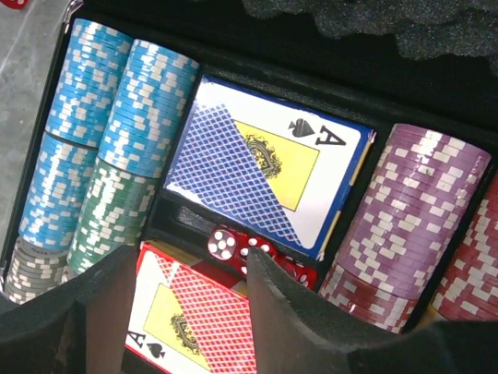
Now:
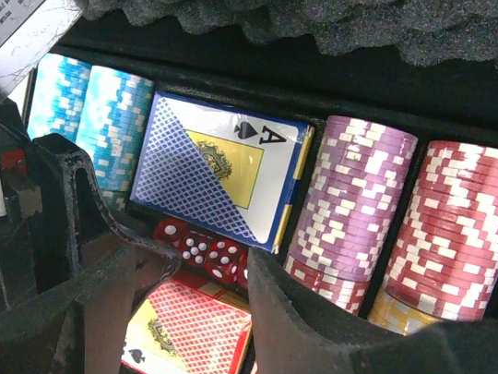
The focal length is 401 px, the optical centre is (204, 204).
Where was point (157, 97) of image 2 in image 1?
[204, 81]
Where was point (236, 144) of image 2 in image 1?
[289, 142]
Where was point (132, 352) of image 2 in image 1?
[151, 346]
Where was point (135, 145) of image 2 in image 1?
[173, 130]
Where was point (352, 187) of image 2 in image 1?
[420, 203]
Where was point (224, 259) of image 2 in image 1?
hidden
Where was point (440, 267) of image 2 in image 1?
out of view
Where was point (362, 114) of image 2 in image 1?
[438, 126]
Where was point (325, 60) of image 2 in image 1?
[403, 63]
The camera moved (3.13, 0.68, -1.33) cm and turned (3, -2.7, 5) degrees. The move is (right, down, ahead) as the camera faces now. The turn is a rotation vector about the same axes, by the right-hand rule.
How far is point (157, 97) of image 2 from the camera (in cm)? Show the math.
Same point in image 1: (204, 81)
Lens distortion: small
With the camera's turn undone = (204, 81) rotated by (-3, 2.7, -5) degrees = (213, 103)
Disparity in x = 213 − 157 = 56 px
Pixels from centre = 213 − 204 = 9 px
Depth = (focal length × move right − pixels from centre × move ahead) / disparity = (401 × 3.13 − 9 × (-1.33)) / 56 = (1255.13 − (-11.97)) / 56 = 1267.1 / 56 = 22.6 cm
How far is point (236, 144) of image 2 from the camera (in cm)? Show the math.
Same point in image 1: (289, 142)
Lens distortion: small
With the camera's turn undone = (289, 142) rotated by (-3, 2.7, -5) degrees = (303, 155)
Disparity in x = 303 − 236 = 67 px
Pixels from centre = 303 − 204 = 99 px
Depth = (focal length × move right − pixels from centre × move ahead) / disparity = (401 × 3.13 − 99 × (-1.33)) / 67 = (1255.13 − (-131.67)) / 67 = 1386.8 / 67 = 20.7 cm
